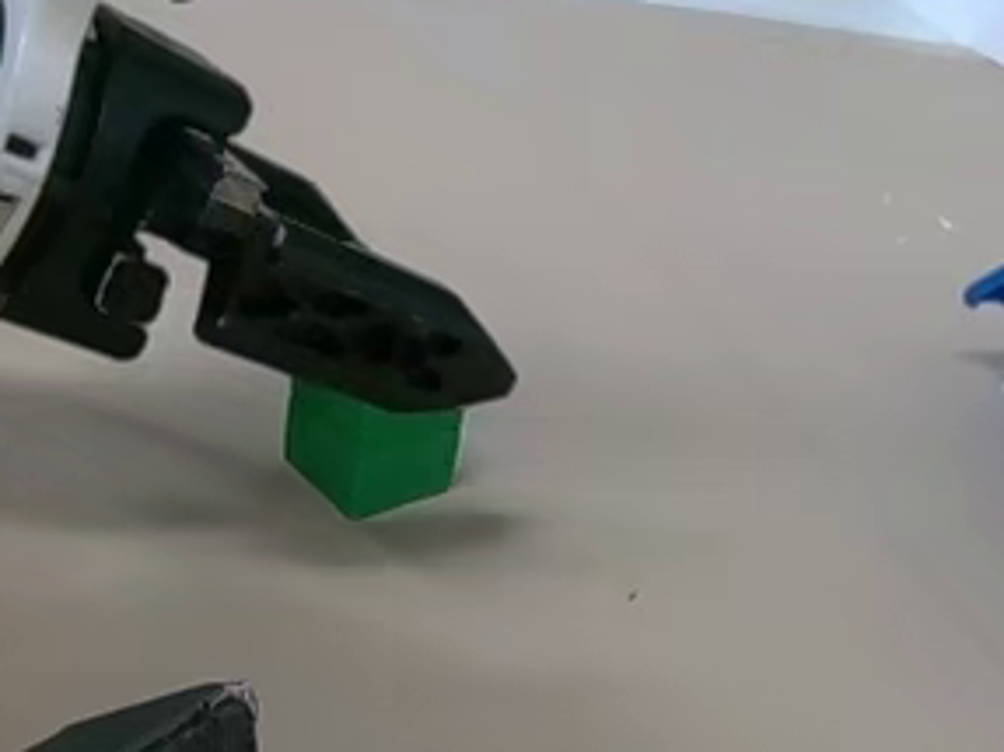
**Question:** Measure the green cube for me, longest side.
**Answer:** 4.1 cm

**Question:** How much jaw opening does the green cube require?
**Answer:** 2.6 cm

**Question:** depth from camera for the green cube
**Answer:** 33.4 cm

